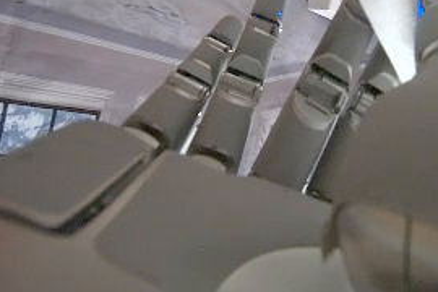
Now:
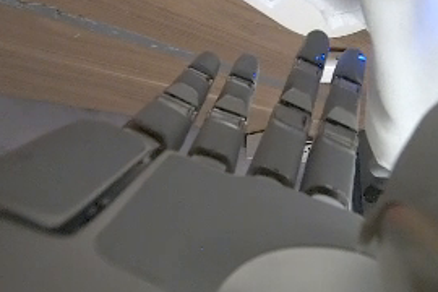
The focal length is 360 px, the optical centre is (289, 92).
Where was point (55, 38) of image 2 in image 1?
out of view
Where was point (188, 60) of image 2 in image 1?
out of view
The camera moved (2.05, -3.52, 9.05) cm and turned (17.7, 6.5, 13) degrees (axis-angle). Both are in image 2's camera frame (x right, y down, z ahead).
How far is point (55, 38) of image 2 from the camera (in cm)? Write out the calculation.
Match in image 1: out of view, so can't triangulate
Depth by eye ≈ 30.7 cm
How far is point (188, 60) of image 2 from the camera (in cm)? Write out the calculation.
Match in image 1: out of view, so can't triangulate
Depth by eye ≈ 36.4 cm
